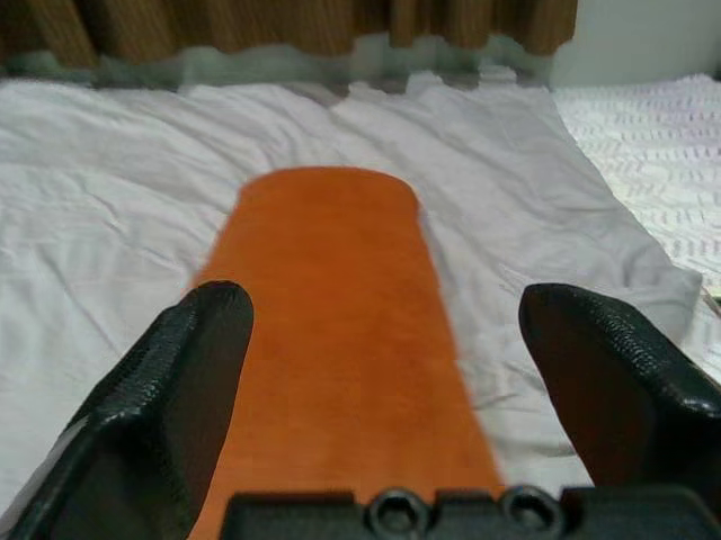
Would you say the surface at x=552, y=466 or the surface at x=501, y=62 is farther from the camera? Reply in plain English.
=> Of the surface at x=552, y=466 and the surface at x=501, y=62, the camera is farther from the surface at x=501, y=62.
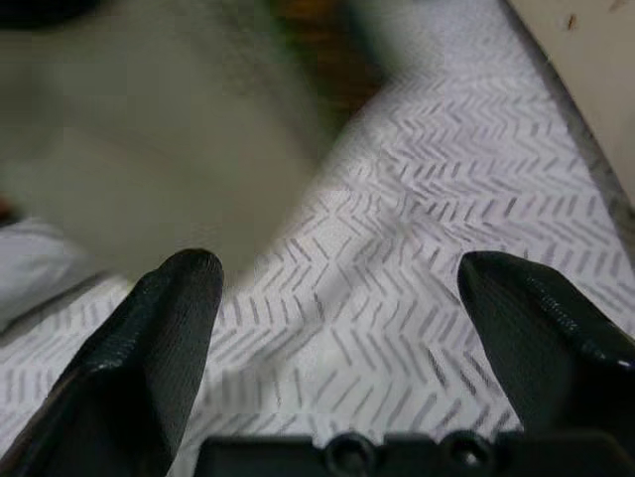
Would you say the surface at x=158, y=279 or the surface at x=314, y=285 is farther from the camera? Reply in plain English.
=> Of the surface at x=158, y=279 and the surface at x=314, y=285, the camera is farther from the surface at x=314, y=285.
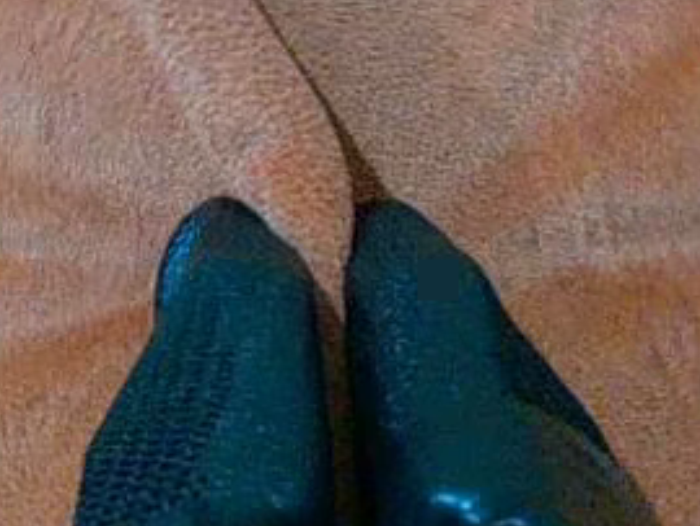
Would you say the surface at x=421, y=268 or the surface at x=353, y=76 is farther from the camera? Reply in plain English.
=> Of the surface at x=421, y=268 and the surface at x=353, y=76, the camera is farther from the surface at x=353, y=76.
